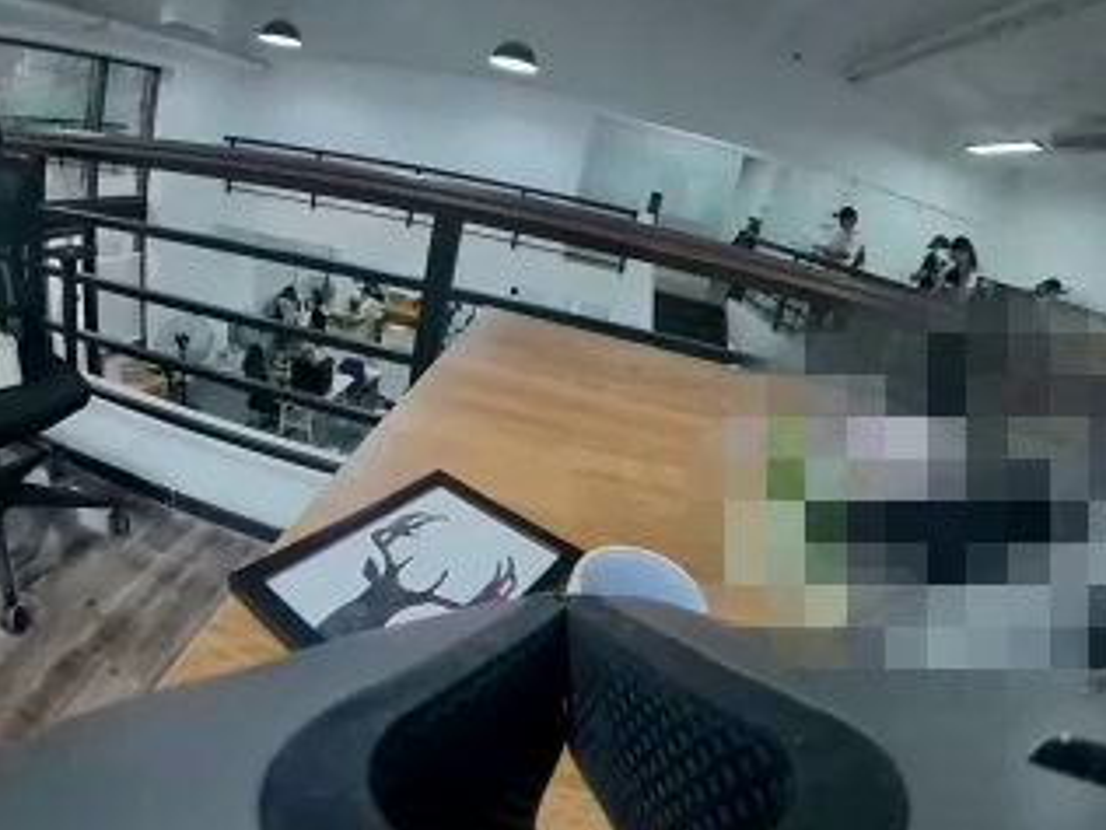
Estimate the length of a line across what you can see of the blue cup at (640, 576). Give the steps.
Real size ≈ 7.3 cm
Edges: (574, 566), (699, 585)
Apparent size = sqrt((699 - 574)^2 + (585 - 566)^2) = 126 px
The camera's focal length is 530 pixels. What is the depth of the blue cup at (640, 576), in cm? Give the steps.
Depth = focal length * real size / apparent size = 530 * 7.3 / 126 = 30.7 cm
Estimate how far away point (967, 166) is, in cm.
565.6
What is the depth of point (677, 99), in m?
5.907
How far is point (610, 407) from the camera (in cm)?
71.2
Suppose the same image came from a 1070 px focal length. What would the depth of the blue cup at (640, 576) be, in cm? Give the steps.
Depth = focal length * real size / apparent size = 1070 * 7.3 / 126 = 62.0 cm
